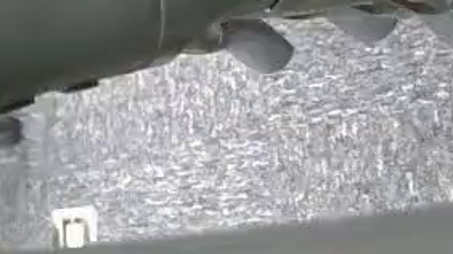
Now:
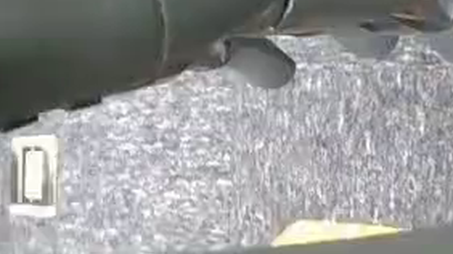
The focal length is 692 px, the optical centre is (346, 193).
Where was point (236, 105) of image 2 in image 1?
[272, 158]
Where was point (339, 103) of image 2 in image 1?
[377, 147]
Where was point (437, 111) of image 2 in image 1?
out of view
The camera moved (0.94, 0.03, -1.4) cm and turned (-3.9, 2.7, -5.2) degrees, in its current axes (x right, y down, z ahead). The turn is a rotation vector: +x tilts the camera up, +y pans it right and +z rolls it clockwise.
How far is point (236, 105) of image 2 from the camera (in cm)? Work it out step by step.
Same point in image 1: (272, 158)
Lens distortion: small
With the camera's turn undone = (272, 158) rotated by (3.9, -2.7, 5.2) degrees = (244, 102)
Shift in x = 244 - 236 = 8 px, too small to triangulate
Depth ~ 64.4 cm
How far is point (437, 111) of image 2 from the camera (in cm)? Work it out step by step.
Same point in image 1: out of view, so can't triangulate
Depth ~ 53.3 cm
